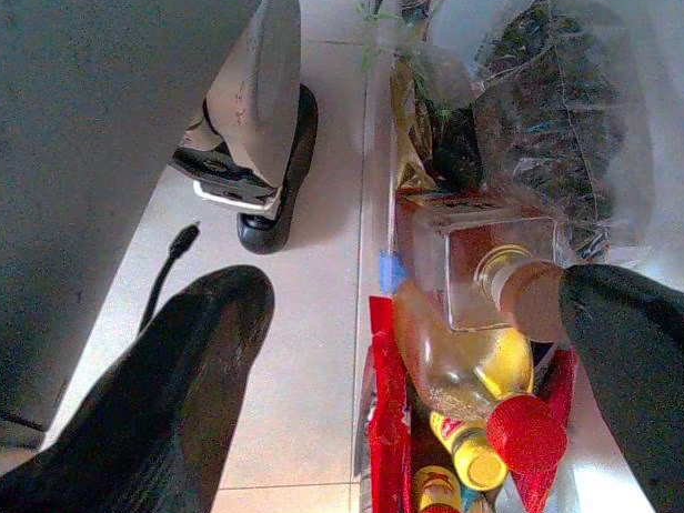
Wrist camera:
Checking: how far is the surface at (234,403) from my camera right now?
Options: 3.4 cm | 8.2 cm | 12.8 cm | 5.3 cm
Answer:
8.2 cm
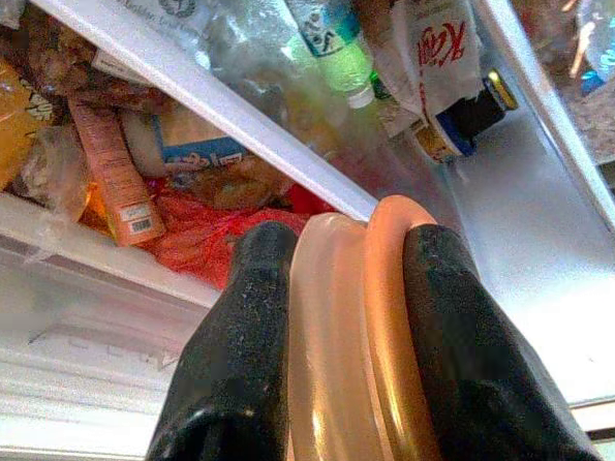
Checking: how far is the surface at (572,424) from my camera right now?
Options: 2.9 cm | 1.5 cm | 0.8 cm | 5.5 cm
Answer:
5.5 cm
